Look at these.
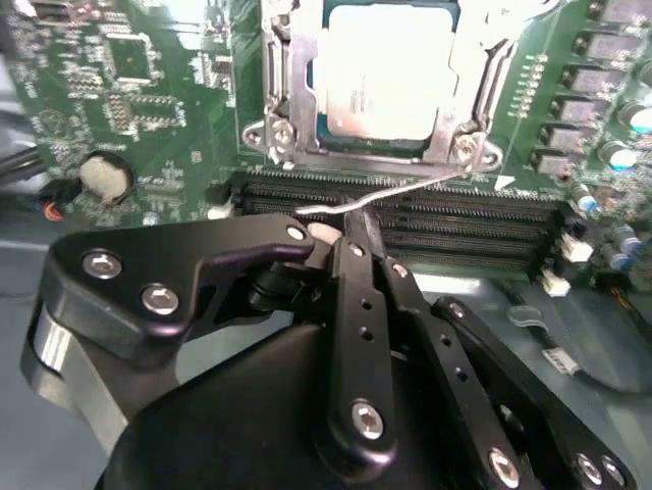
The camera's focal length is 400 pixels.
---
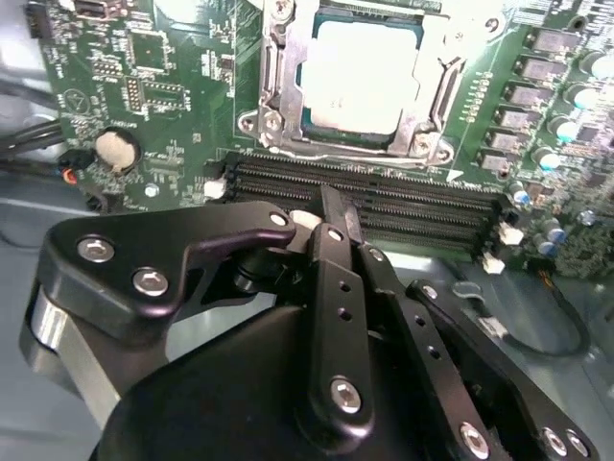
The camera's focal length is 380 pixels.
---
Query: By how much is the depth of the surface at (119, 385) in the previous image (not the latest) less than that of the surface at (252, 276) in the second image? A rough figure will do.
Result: 43 millimeters
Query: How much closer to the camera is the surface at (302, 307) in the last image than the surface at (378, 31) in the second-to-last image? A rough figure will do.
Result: 39 millimeters
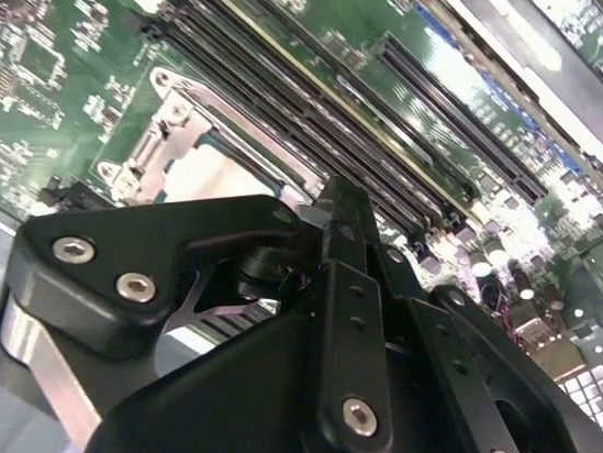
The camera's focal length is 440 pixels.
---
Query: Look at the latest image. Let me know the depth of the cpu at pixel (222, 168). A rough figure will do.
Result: roughly 191 millimeters
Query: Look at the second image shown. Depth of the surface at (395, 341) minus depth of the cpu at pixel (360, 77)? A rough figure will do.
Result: roughly -67 millimeters
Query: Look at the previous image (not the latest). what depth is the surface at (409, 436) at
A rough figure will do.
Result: roughly 69 millimeters
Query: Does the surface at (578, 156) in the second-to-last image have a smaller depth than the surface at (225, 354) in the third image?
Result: no
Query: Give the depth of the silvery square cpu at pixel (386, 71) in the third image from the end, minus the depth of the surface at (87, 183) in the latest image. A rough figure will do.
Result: -79 millimeters
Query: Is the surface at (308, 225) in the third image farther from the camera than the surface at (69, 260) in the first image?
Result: yes
